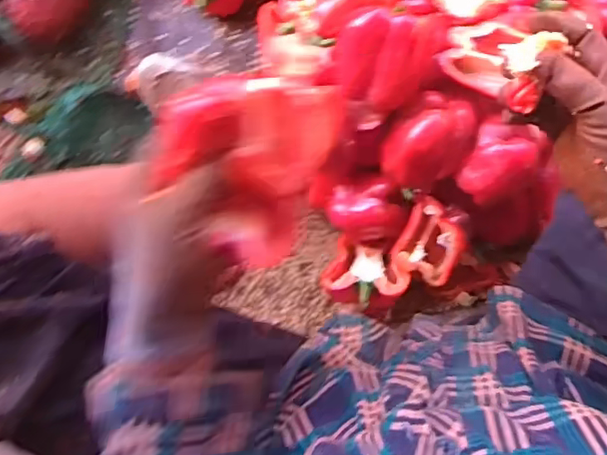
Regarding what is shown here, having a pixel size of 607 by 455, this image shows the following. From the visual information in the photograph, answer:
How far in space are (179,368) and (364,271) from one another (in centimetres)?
35.8

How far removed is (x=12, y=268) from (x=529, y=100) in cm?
36.4

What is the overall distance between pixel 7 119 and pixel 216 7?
0.32 m

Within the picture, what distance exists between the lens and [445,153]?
2.002 feet

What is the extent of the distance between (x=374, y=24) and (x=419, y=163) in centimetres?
15.4

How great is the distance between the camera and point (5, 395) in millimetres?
437

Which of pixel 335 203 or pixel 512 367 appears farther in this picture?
pixel 335 203

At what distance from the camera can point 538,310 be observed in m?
0.48

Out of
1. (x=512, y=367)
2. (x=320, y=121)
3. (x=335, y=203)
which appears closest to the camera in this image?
(x=320, y=121)

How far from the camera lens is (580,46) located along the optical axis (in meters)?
0.36

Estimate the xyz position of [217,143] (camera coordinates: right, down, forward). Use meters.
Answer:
(-0.051, -0.057, 0.391)

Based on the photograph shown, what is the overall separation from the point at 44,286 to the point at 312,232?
392mm

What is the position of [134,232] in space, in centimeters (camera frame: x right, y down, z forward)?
(-9.6, -0.1, 38.6)

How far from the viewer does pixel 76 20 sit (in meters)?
0.82

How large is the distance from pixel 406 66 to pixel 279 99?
0.24 meters

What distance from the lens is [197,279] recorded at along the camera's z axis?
0.39 m

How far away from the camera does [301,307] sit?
80.5 cm

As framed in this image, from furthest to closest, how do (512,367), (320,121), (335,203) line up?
(335,203), (512,367), (320,121)

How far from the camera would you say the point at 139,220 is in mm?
385

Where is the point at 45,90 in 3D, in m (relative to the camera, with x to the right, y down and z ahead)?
(-0.333, -0.191, 0.854)

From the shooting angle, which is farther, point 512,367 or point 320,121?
point 512,367

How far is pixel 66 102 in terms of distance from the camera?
79.7 cm
